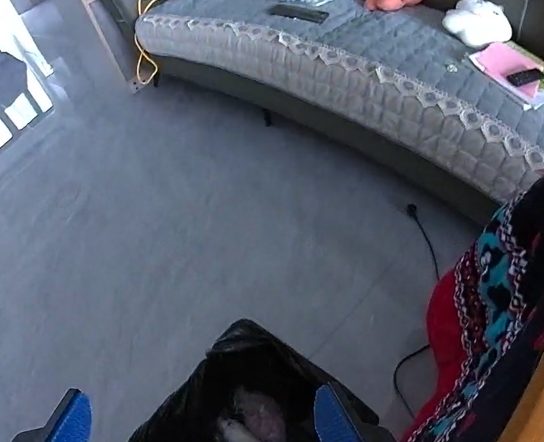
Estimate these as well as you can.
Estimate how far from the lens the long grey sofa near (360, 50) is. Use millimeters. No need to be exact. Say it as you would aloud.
Eight hundred six millimetres

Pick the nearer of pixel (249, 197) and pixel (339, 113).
Pixel (339, 113)

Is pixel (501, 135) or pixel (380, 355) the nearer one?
Pixel (501, 135)

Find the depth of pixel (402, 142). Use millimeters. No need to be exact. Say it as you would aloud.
Seven hundred ninety-seven millimetres

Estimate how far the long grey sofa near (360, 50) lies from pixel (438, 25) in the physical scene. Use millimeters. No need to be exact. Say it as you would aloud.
Two hundred ninety-nine millimetres

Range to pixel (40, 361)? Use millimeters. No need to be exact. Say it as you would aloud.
Eight hundred sixty-eight millimetres

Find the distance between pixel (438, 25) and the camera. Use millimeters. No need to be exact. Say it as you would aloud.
Eight hundred seventy-four millimetres

